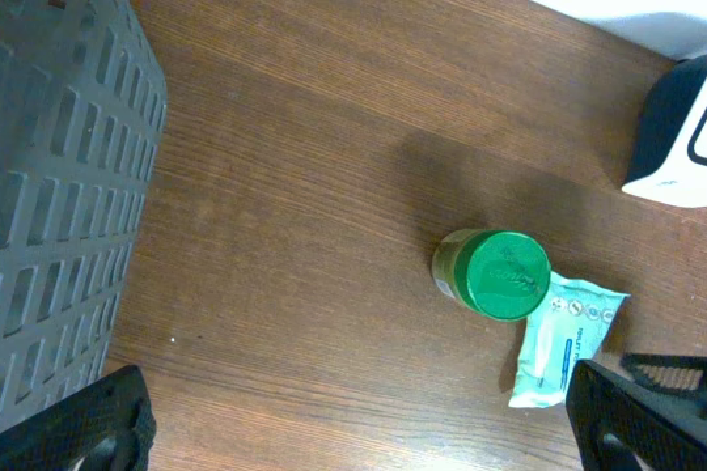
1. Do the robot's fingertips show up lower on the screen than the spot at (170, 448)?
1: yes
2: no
2: no
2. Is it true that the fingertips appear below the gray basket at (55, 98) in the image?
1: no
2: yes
2: yes
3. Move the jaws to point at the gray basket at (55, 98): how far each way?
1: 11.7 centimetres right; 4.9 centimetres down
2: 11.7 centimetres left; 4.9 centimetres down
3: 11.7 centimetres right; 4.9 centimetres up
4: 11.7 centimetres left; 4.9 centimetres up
4: 11.7 centimetres left; 4.9 centimetres up
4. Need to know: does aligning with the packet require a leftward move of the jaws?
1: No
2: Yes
1: No
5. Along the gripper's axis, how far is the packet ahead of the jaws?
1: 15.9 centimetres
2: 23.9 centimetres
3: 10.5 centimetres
2: 23.9 centimetres
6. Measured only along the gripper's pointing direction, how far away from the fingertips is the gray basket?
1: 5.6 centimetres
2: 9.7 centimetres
2: 9.7 centimetres
